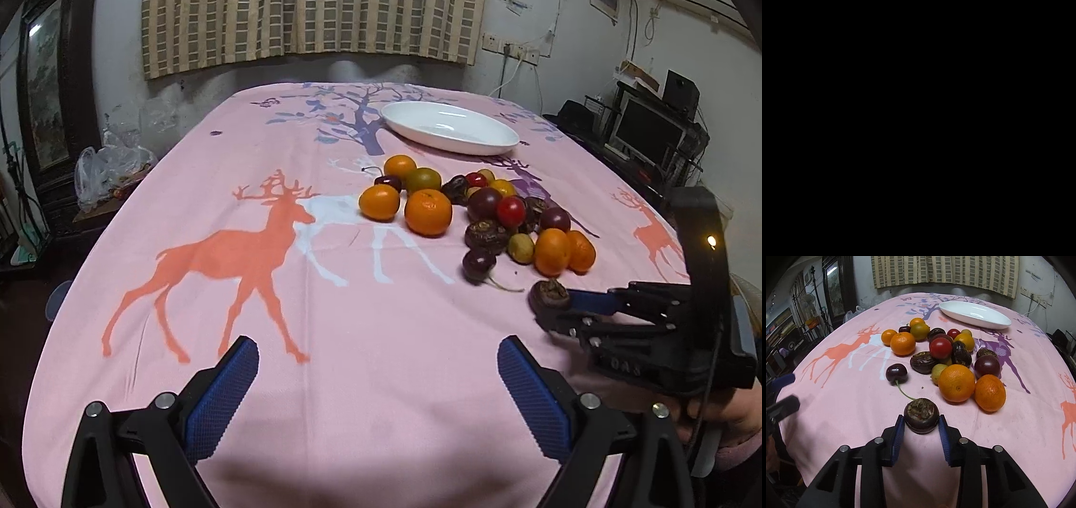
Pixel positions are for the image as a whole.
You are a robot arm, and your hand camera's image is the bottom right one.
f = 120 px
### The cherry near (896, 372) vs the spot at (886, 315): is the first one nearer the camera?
yep

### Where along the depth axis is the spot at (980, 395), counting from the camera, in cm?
12

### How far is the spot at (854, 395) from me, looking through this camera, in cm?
15

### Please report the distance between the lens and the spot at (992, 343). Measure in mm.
222

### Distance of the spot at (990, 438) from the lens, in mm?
106

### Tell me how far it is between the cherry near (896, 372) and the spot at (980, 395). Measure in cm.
11

